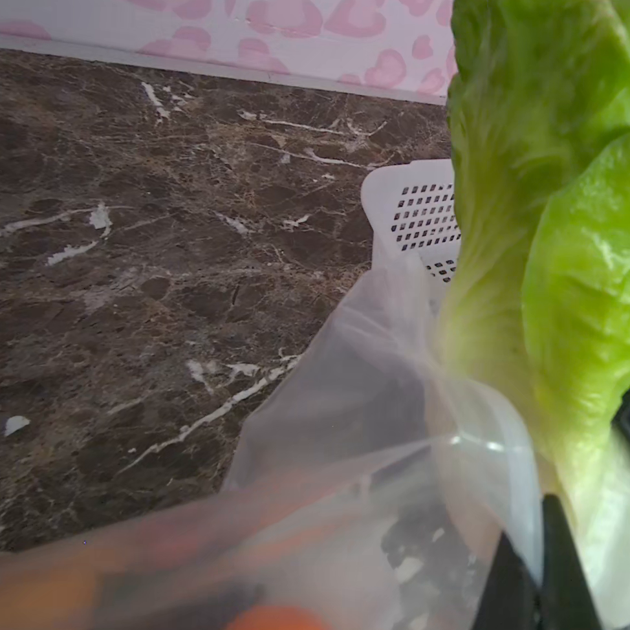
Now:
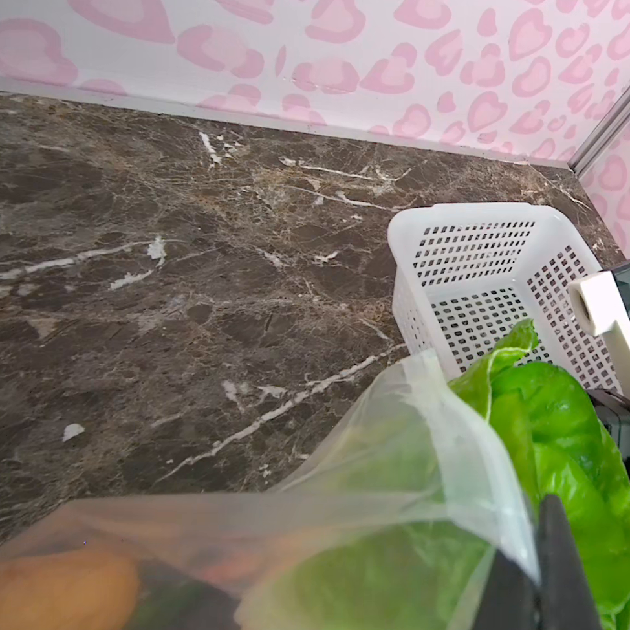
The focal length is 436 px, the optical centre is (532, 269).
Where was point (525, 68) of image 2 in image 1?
hidden
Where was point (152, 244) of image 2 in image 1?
[95, 212]
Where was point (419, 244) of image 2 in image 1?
[397, 205]
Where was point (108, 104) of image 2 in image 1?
[29, 50]
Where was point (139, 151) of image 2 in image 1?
[70, 104]
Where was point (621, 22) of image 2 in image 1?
out of view
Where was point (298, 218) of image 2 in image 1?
[262, 179]
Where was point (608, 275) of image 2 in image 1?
moved
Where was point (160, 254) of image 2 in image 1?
[104, 223]
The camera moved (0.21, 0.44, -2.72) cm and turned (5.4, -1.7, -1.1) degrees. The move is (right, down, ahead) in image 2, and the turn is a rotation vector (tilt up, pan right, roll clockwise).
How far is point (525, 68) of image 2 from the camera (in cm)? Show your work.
Same point in image 1: hidden, so can't triangulate
Depth by eye ≈ 67.8 cm
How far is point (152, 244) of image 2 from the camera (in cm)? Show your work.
Same point in image 1: (95, 212)
Lens distortion: small
Corrected for the turn = (95, 212) rotated by (-5.4, 1.7, 1.1) degrees = (124, 246)
Disparity in x = 124 − 152 = -28 px
Pixels from centre = 124 − 532 = -408 px
Depth = (focal length × move right − pixels from centre × move ahead) / disparity = (436 × 0.21 − (-408) × (-2.72)) / (-28) = (91.56 − 1109.76) / (-28) = -1018.2 / (-28) = 36.4 cm
